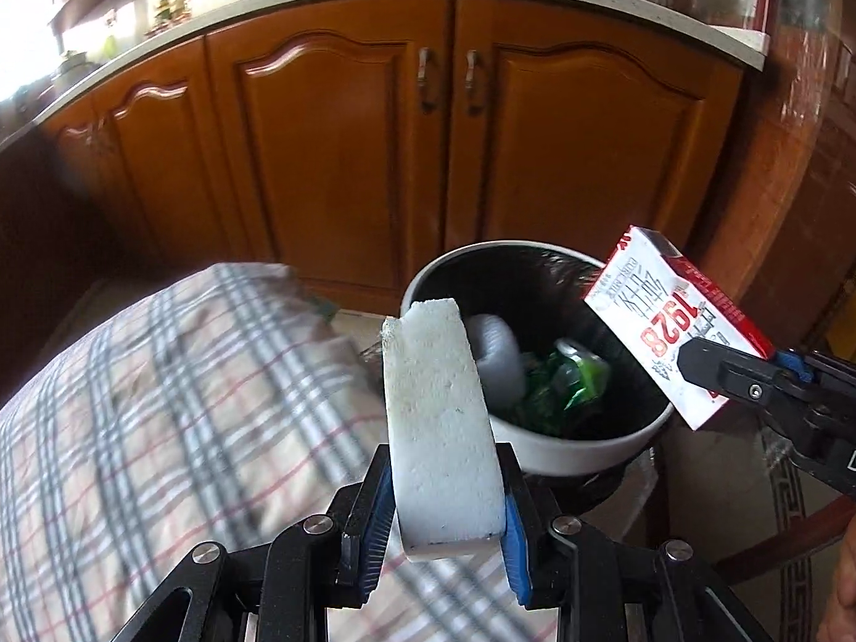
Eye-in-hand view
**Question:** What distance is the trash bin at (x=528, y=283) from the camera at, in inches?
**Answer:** 13.2 inches

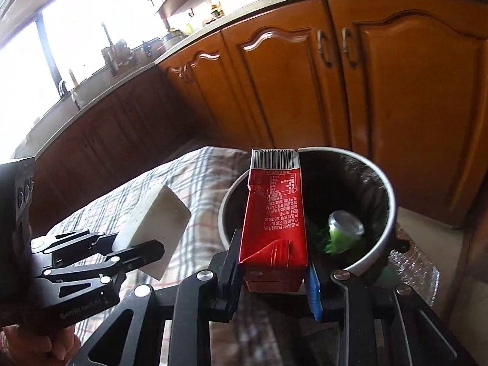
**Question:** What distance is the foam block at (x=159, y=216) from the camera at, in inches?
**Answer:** 6.6 inches

